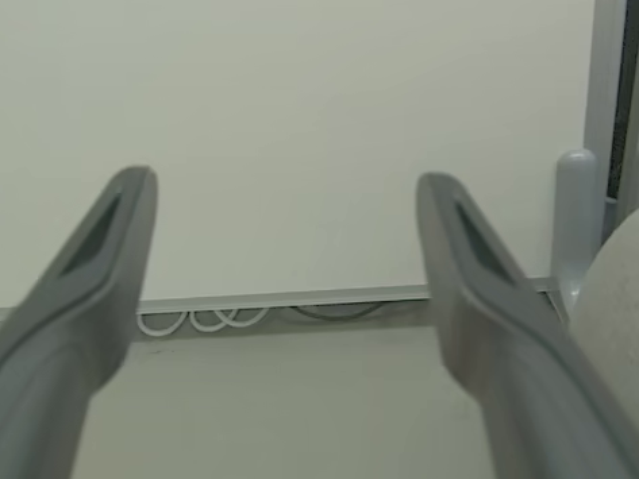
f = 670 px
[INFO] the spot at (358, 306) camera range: 89 cm
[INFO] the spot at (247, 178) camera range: 70 cm
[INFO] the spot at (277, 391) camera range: 78 cm
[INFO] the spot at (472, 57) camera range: 62 cm
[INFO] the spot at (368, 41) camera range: 61 cm
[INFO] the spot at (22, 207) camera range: 73 cm
